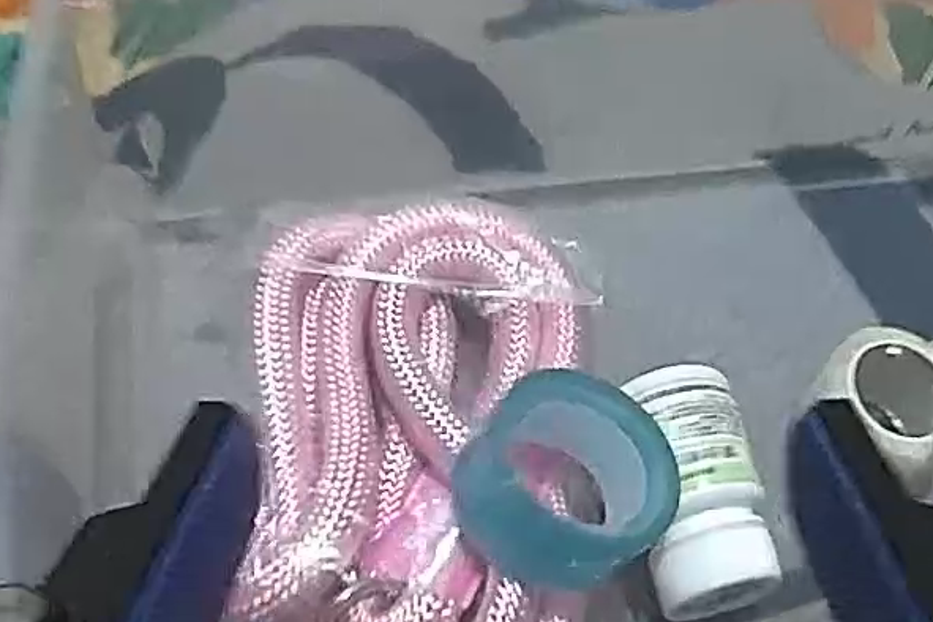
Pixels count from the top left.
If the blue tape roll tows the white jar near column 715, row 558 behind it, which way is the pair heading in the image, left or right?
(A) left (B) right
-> (A) left
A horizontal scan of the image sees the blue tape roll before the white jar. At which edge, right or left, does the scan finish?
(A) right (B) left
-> (A) right
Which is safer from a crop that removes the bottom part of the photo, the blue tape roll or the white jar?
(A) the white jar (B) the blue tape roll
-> (B) the blue tape roll
